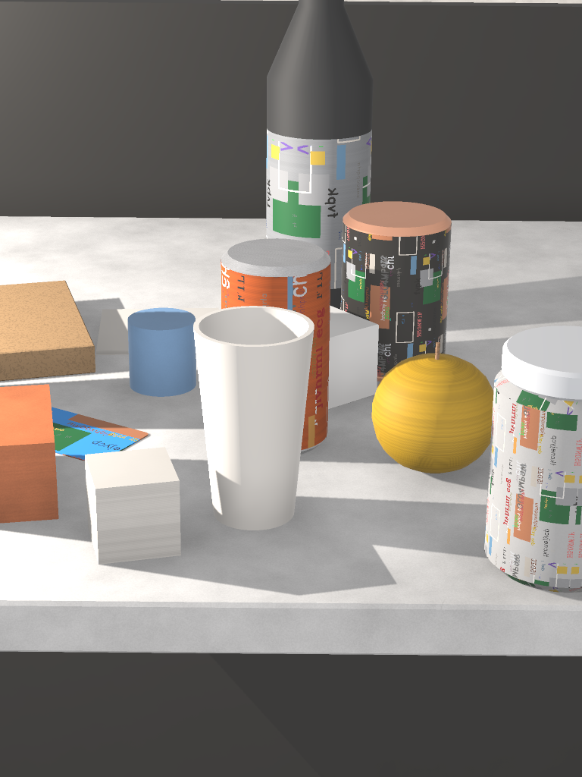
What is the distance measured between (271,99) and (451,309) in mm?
229

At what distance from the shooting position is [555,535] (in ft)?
2.580

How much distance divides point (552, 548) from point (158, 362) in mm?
345

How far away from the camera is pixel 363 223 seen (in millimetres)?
1041

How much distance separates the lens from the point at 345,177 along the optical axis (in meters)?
1.105

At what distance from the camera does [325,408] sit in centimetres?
96.3

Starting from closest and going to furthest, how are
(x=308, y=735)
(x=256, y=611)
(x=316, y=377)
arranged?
(x=256, y=611) → (x=316, y=377) → (x=308, y=735)

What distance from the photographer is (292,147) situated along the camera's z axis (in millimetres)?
1098

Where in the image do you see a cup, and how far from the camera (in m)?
(253, 410), 0.832 m

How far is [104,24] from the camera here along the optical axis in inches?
54.48

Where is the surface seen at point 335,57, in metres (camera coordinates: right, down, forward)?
(0.031, -0.229, 1.079)

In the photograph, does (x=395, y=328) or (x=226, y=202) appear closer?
(x=395, y=328)

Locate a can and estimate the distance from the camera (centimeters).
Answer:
(398, 276), 104.0 centimeters

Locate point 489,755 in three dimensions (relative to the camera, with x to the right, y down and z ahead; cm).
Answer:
(21.2, 39.2, 167.2)

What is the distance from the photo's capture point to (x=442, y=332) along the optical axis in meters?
1.075

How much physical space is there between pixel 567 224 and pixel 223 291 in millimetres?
594

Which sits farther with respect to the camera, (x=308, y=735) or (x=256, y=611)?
(x=308, y=735)

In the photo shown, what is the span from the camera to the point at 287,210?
3.665ft

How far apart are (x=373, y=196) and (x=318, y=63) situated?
37.2cm
